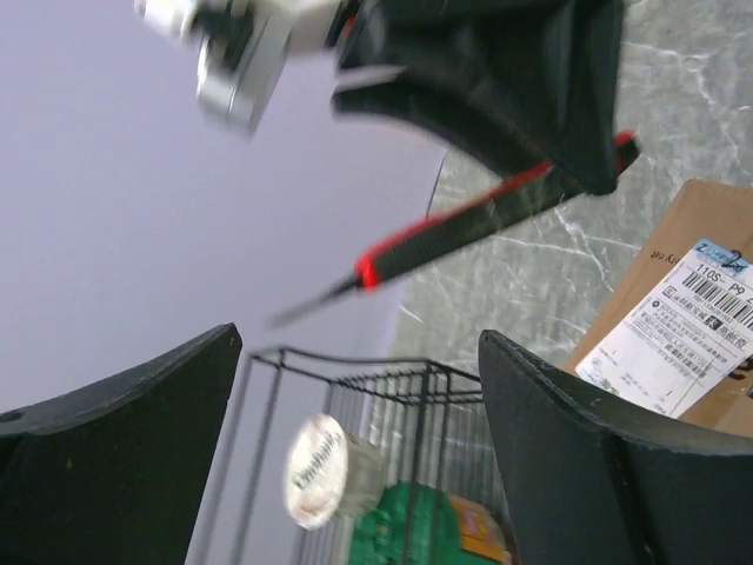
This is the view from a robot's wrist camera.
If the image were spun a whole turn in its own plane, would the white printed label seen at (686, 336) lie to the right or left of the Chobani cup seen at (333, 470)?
right

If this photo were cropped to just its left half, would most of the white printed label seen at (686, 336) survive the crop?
no

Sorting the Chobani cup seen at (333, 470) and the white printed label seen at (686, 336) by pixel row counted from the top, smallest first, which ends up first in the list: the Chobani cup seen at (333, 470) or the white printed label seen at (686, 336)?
the white printed label

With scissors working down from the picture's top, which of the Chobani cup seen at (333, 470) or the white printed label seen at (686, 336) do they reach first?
the white printed label

